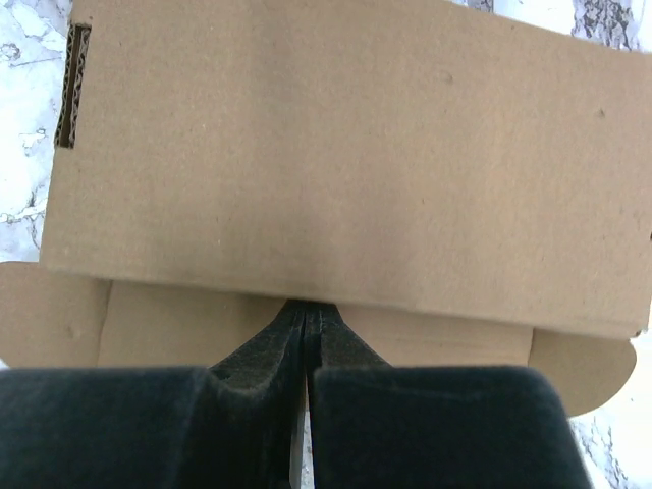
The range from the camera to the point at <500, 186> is 11.6 centimeters.
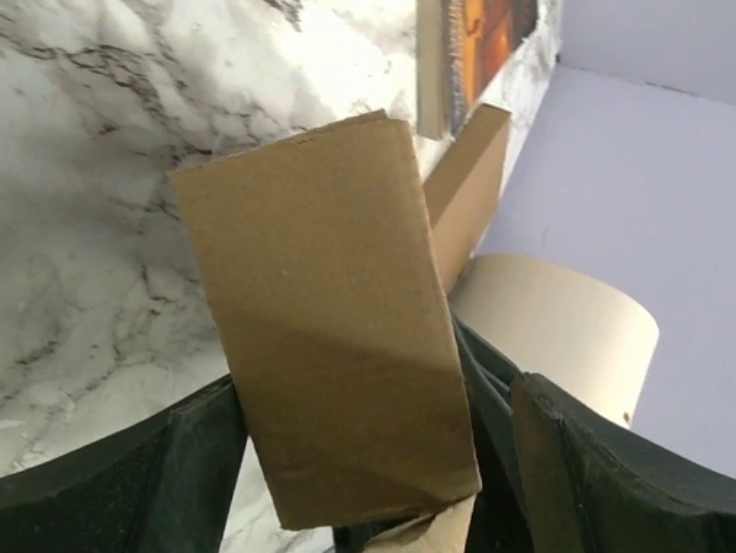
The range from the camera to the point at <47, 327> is 21.0 centimeters.
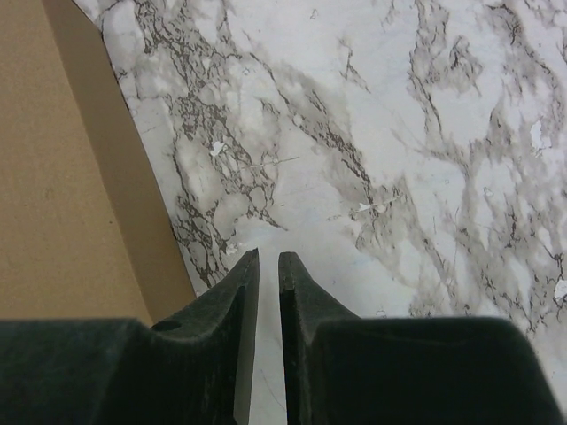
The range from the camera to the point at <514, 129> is 19.5 centimeters.
